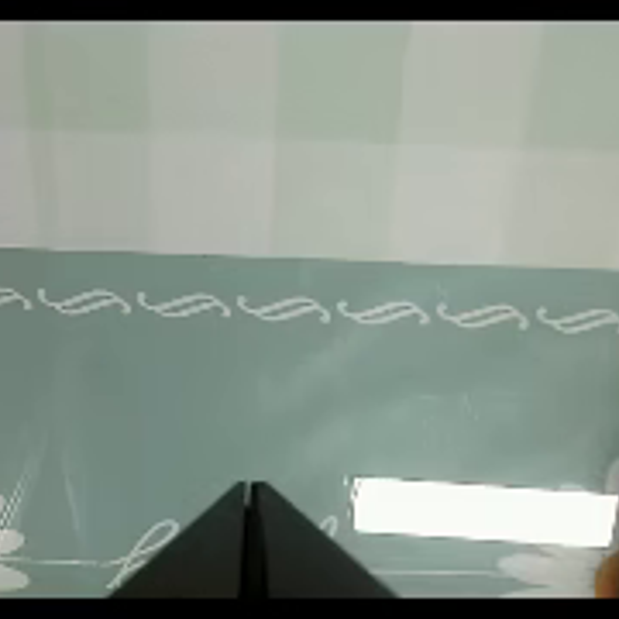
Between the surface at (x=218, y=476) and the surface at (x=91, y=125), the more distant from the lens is the surface at (x=218, y=476).
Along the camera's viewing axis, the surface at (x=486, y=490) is 34 centimetres out.
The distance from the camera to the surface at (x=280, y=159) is 28 centimetres.
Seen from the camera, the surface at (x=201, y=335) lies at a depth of 30 centimetres.
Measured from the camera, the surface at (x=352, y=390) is 32 centimetres away.
